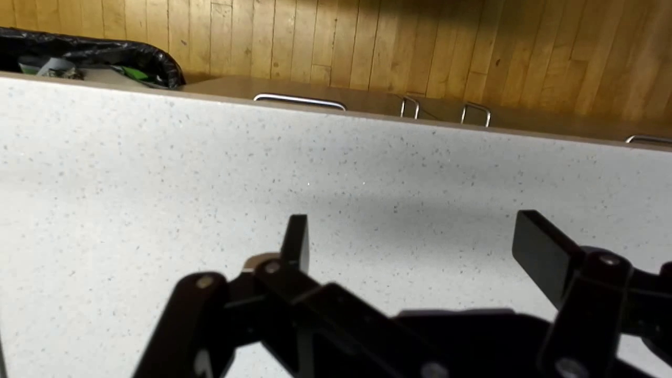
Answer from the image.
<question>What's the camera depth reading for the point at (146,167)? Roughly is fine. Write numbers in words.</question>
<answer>Thirty-two centimetres.</answer>
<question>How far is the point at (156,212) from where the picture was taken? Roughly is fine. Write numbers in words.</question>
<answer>Thirty-three centimetres.</answer>
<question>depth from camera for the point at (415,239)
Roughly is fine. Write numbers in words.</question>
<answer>Thirty-five centimetres.</answer>
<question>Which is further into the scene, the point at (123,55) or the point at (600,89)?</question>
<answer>The point at (600,89).</answer>
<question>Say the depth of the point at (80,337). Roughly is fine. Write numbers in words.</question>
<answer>Thirty-seven centimetres.</answer>
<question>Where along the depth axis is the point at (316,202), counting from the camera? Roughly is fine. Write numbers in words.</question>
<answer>Thirty-three centimetres.</answer>
